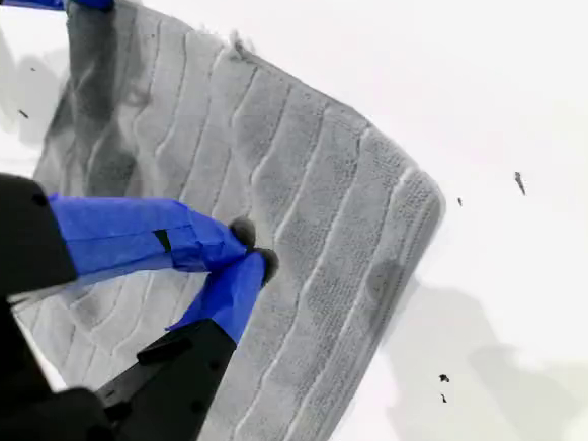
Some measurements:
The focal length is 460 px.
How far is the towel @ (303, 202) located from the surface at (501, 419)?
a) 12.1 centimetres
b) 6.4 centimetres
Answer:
a
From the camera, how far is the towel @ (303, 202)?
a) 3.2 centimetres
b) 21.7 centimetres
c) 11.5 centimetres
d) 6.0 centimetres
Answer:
b
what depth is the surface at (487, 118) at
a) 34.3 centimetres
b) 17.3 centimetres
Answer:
b
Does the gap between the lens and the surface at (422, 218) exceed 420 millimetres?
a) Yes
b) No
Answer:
b
